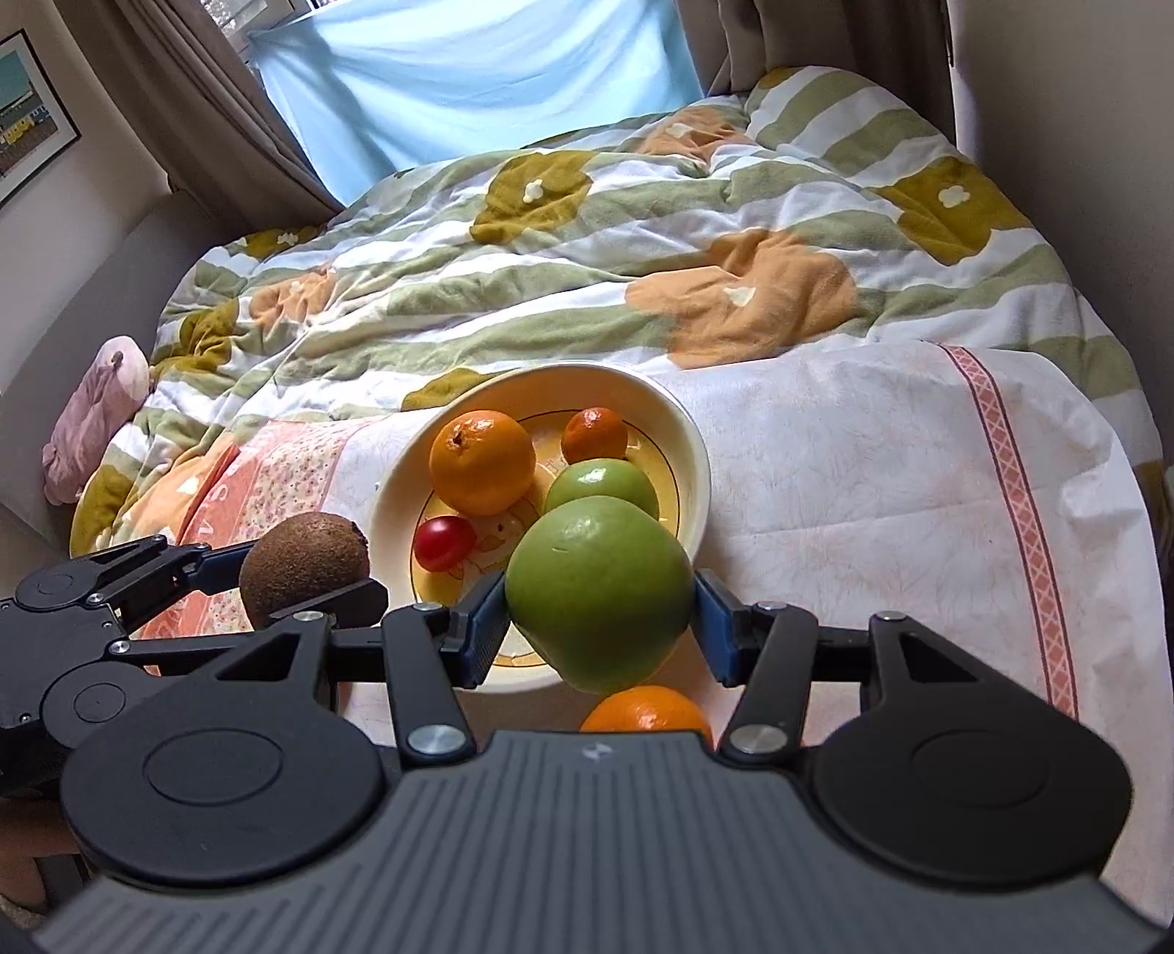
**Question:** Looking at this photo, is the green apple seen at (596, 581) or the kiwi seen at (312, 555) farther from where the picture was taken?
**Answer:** the kiwi

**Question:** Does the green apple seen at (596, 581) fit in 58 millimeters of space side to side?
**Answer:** yep

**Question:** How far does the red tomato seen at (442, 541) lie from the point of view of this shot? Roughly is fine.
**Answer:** 0.29 meters

